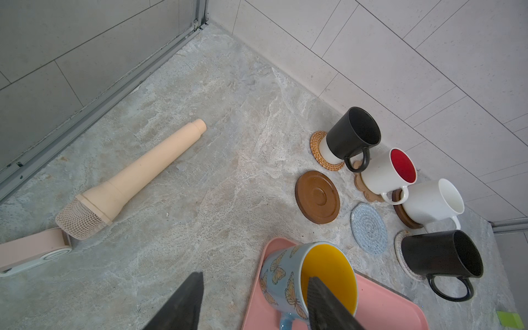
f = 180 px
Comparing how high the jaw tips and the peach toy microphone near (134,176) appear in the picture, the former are lower.
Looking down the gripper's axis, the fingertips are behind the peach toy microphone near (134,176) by 171 millimetres.
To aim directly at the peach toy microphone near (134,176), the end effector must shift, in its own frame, down.
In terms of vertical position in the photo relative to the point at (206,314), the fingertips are further up.
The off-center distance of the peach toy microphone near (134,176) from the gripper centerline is 166 millimetres left.
